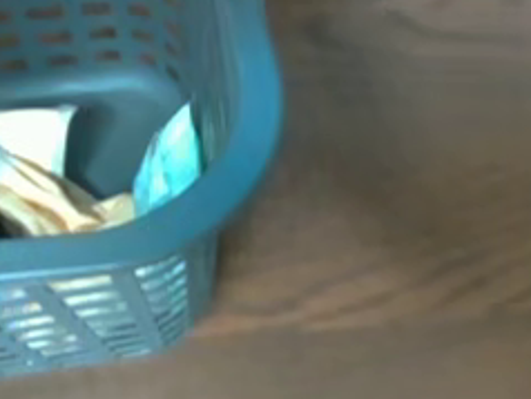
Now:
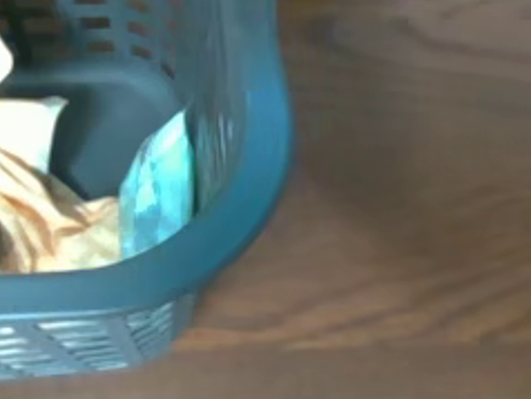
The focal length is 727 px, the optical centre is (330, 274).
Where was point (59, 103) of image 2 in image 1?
[70, 109]
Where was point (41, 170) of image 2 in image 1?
[57, 174]
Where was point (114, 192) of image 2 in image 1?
[128, 188]
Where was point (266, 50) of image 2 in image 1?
[255, 25]
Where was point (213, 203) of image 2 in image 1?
[212, 165]
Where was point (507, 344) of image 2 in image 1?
[517, 314]
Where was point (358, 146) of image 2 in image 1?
[359, 134]
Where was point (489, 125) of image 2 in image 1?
[486, 107]
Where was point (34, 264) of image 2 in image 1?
hidden
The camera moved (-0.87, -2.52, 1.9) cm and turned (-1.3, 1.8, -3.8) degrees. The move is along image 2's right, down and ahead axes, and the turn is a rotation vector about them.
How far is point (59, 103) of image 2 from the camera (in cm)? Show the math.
Same point in image 1: (70, 109)
Lens distortion: small
With the camera's turn undone = (70, 109) rotated by (1.3, -1.8, 3.8) degrees = (55, 72)
Shift in y = 72 − 103 = -31 px
Pixels from centre = 72 − 274 = -202 px
Depth = (focal length × move down − pixels from centre × move ahead) ÷ shift = (727 × (-2.52) − (-202) × 1.9) ÷ (-31) = (-1832.04 − (-383.8)) ÷ (-31) = -1448.24 ÷ (-31) = 46.7 cm
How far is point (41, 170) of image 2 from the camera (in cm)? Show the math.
Same point in image 1: (57, 174)
Lens distortion: small
With the camera's turn undone = (57, 174) rotated by (1.3, -1.8, 3.8) degrees = (38, 137)
Shift in y = 137 − 170 = -33 px
Pixels from centre = 137 − 274 = -137 px
Depth = (focal length × move down − pixels from centre × move ahead) ÷ shift = (727 × (-2.52) − (-137) × 1.9) ÷ (-33) = (-1832.04 − (-260.3)) ÷ (-33) = -1571.74 ÷ (-33) = 47.6 cm
